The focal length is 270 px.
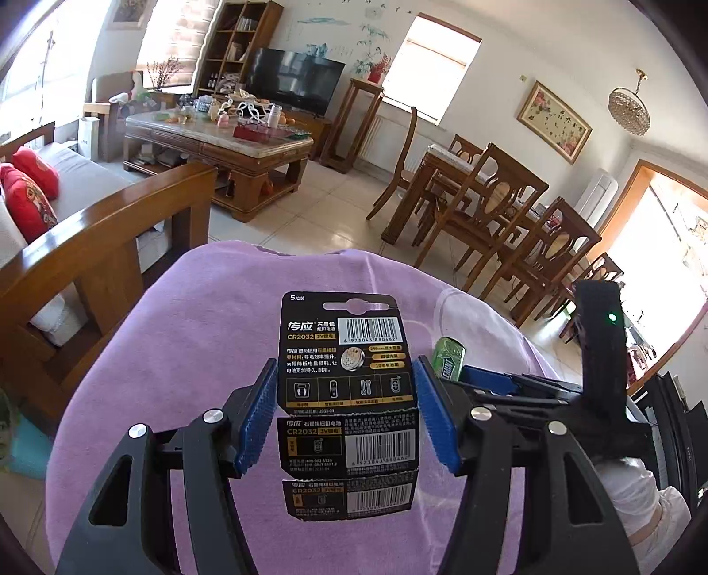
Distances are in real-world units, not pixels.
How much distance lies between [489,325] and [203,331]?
0.320 meters

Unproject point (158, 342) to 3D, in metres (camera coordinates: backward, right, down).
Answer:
(-0.155, -0.131, 0.032)

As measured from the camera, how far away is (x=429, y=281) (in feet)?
1.081

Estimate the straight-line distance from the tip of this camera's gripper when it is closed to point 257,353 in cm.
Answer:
8.5

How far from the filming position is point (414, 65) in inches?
91.56

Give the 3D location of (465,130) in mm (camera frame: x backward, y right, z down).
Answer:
(-2644, 1428, -2007)

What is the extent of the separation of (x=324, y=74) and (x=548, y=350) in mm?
3730

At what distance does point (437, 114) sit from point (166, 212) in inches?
128.12

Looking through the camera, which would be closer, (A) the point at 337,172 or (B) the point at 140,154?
(B) the point at 140,154

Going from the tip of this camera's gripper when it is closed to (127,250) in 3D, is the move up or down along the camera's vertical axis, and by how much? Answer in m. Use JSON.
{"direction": "up", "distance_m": 0.149}

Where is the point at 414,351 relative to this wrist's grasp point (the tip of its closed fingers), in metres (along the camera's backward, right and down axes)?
(-0.117, 0.063, 0.017)

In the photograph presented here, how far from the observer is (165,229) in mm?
736

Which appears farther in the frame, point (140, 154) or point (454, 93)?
point (454, 93)

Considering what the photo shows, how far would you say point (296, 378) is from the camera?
0.357 ft

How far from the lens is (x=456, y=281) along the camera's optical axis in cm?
201.7

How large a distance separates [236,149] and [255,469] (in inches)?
61.43

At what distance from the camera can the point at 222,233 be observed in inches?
55.22

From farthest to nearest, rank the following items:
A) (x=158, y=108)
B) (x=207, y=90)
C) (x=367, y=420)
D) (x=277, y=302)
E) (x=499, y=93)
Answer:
(x=207, y=90) → (x=499, y=93) → (x=158, y=108) → (x=277, y=302) → (x=367, y=420)

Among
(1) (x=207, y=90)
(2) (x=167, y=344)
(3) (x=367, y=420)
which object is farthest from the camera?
(1) (x=207, y=90)

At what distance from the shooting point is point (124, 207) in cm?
45.4

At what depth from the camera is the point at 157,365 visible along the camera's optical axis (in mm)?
144

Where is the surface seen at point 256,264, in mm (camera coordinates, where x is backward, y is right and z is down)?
(-243, -84, -29)

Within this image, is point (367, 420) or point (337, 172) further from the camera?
point (337, 172)

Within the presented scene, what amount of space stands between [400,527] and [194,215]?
0.892m

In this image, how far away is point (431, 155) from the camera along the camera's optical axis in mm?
1558

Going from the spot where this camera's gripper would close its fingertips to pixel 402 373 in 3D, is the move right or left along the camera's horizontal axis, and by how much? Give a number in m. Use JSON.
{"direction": "right", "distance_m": 0.024}

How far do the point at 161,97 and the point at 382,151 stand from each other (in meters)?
2.667
